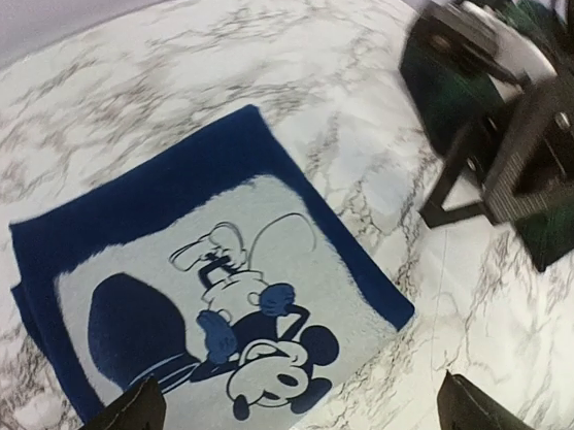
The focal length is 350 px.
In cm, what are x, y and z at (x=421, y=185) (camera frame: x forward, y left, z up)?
(32.3, -13.2, 3.0)

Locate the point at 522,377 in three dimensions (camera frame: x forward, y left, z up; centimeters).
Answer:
(24.9, -22.1, -15.3)

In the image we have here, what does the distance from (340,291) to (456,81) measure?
255mm

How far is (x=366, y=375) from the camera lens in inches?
8.94

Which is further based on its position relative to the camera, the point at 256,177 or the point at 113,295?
the point at 256,177

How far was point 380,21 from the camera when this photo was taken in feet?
1.54

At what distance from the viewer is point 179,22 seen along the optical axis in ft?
1.19

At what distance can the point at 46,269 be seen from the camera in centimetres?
20.8

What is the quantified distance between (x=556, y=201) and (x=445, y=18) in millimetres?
117

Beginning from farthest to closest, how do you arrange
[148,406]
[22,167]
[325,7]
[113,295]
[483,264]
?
[325,7]
[483,264]
[22,167]
[113,295]
[148,406]

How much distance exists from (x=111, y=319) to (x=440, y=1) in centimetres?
69.4

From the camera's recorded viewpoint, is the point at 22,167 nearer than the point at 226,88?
Yes

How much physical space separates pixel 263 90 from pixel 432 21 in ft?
0.65

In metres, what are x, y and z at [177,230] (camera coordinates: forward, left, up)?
(0.239, 0.078, -0.011)

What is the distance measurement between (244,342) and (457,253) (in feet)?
0.68

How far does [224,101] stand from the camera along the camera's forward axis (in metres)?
0.31

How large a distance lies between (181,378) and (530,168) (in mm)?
235

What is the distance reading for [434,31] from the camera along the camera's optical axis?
0.566 ft

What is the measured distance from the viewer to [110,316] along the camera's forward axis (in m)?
0.20

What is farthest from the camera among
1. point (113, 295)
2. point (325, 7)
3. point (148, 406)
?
point (325, 7)

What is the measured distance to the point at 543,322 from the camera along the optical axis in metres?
0.28

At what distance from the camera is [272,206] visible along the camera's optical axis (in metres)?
0.26
